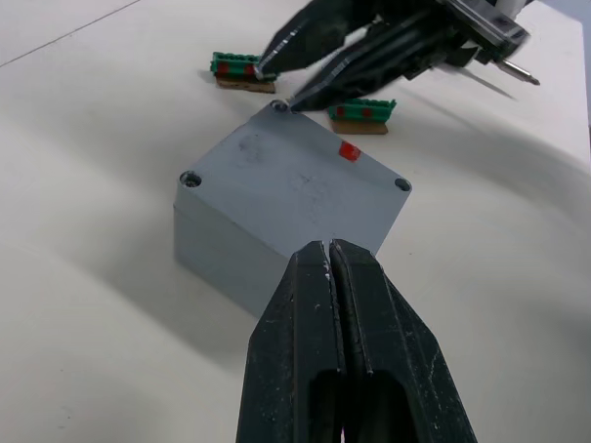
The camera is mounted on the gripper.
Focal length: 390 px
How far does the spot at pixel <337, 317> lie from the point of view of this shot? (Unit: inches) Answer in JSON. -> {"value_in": 2.6}
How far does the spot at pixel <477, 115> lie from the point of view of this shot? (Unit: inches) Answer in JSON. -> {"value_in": 12.2}
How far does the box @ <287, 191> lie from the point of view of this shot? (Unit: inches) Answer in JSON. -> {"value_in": 5.5}
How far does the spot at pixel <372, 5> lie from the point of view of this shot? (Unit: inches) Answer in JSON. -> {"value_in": 7.2}
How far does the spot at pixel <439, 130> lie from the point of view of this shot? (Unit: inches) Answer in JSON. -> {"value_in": 11.2}
